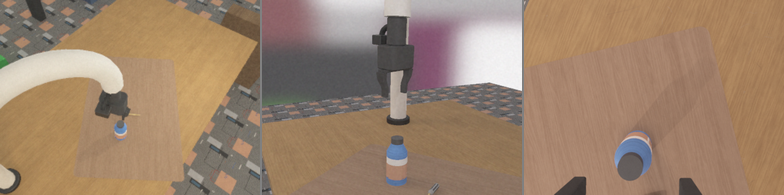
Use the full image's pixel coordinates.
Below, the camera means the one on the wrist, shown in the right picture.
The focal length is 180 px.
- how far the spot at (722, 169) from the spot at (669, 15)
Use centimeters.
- Straight-line distance, the spot at (722, 169) to the spot at (669, 15): 30.0 centimeters.
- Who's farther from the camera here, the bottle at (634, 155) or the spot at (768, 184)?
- Seen from the camera, of the bottle at (634, 155) and the spot at (768, 184) the further one is the spot at (768, 184).
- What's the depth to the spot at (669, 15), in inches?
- Relative to the camera, the spot at (669, 15) sits at a depth of 13.1 inches.
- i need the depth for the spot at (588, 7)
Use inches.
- The spot at (588, 7) sits 13.0 inches from the camera.
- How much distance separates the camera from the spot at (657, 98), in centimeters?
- The spot at (657, 98) lies at roughly 32.8 centimeters from the camera.
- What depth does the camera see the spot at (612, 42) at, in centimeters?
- The spot at (612, 42) has a depth from the camera of 33.0 centimeters.
